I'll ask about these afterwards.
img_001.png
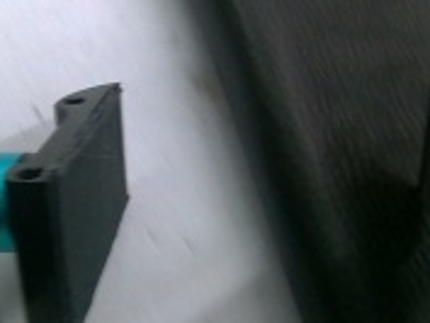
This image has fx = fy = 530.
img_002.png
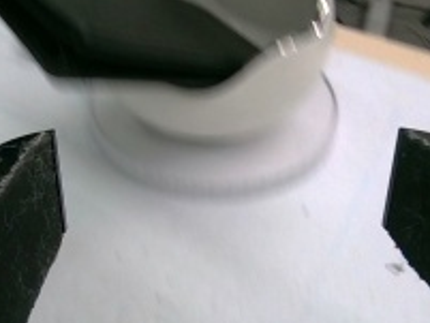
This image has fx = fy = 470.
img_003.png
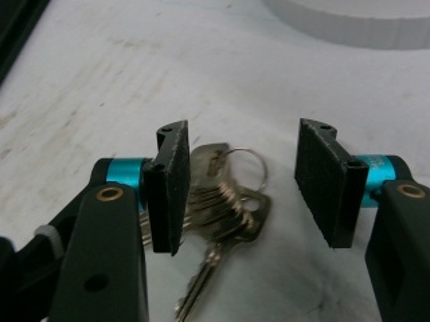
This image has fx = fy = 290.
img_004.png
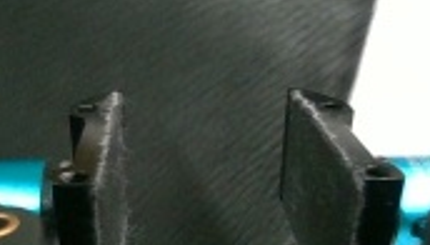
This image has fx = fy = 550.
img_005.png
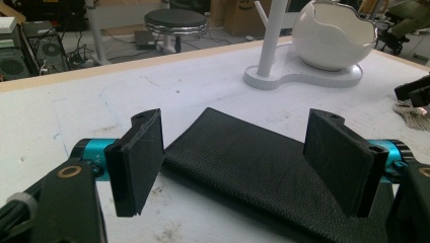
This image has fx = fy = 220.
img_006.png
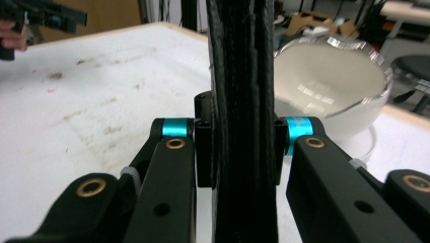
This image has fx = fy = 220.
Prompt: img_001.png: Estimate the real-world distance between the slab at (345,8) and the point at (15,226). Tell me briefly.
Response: It comes to 4.3 in.

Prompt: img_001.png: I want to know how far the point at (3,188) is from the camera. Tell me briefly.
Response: It's 2.8 in away.

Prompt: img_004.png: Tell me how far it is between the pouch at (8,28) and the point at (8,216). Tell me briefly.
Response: That's roughly 3.9 in.

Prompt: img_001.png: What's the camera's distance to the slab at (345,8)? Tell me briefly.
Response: 5.5 in.

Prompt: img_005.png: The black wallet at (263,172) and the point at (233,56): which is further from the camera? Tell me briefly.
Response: The more distant is the point at (233,56).

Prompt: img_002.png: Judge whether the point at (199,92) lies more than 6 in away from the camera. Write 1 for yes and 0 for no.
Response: 1

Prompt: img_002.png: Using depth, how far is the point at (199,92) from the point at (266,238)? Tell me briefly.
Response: They're about 3.4 in apart.

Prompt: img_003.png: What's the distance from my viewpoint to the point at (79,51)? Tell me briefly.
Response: I'd say 7.9 in.

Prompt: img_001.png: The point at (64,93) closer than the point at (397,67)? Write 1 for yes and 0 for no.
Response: 1

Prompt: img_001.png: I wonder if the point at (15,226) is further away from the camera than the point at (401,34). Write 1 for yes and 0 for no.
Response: 0

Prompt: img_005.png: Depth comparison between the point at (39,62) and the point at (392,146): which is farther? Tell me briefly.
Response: The point at (39,62) is further away.

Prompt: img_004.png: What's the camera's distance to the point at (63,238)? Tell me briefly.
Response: Around 3.0 in.

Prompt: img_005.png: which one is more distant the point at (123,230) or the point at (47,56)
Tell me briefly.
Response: I'd go with the point at (47,56).

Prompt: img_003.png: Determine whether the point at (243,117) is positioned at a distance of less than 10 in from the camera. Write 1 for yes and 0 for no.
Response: 1

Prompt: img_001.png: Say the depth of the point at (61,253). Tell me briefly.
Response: Looks like 2.7 in.

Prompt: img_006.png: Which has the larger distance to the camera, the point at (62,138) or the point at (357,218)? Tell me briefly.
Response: I think the point at (62,138).

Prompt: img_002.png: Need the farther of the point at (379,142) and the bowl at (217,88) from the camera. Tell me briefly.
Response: I'd go with the point at (379,142).

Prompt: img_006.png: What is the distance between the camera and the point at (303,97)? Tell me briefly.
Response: Depth: 11.9 in.

